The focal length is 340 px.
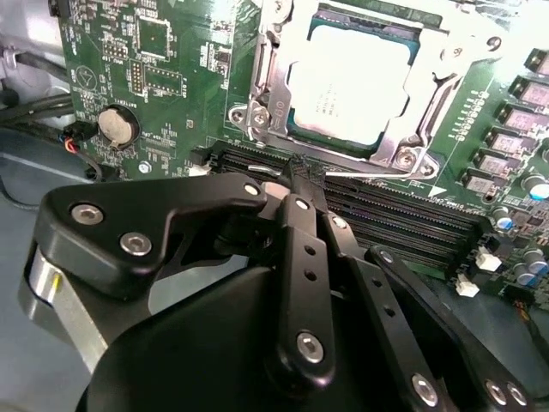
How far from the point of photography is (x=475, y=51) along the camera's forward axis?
0.127m

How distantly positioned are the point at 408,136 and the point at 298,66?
0.184ft

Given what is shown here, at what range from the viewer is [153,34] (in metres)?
0.156

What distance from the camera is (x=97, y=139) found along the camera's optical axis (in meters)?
0.199

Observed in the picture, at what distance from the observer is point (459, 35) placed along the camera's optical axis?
0.124 meters

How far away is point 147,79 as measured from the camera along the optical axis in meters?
0.169

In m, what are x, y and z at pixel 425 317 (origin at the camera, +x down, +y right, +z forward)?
(0.032, 0.044, 0.097)

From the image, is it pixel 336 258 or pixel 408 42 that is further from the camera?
pixel 408 42

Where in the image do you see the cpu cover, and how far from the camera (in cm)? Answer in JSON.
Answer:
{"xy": [411, 129], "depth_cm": 14.5}

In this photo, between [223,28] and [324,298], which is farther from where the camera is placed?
[223,28]

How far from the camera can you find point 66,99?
0.658 feet

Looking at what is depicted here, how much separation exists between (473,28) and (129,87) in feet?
0.510

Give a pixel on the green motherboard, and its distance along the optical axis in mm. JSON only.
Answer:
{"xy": [147, 77], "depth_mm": 169}

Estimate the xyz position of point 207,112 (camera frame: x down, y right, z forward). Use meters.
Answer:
(-0.046, -0.033, 0.171)

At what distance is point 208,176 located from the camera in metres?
0.106

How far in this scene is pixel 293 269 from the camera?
0.264ft

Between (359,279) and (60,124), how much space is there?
21.8 cm

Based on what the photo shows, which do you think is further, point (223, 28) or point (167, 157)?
point (167, 157)

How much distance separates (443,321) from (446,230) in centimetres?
8.9
